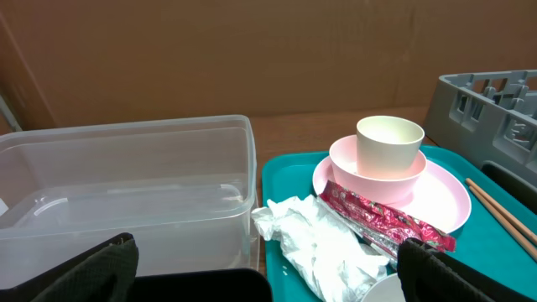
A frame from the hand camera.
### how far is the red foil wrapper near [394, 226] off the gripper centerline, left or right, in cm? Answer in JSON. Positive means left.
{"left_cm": -12.0}

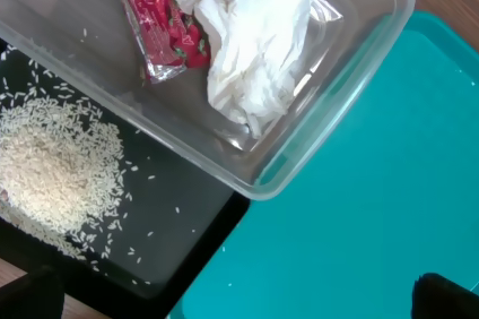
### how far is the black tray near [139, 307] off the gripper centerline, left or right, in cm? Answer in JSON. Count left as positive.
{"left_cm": 10.6}

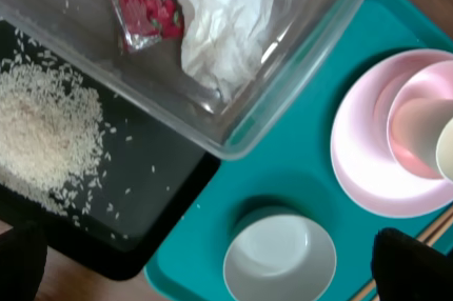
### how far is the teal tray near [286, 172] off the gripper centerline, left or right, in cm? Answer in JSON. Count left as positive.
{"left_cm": -8.4}

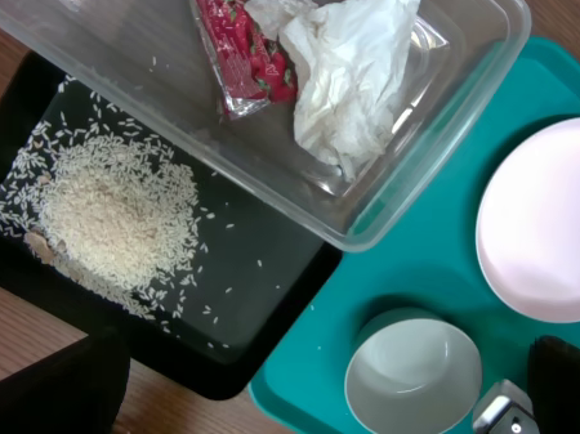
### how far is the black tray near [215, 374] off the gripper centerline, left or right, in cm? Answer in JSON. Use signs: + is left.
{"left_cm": 10.6}

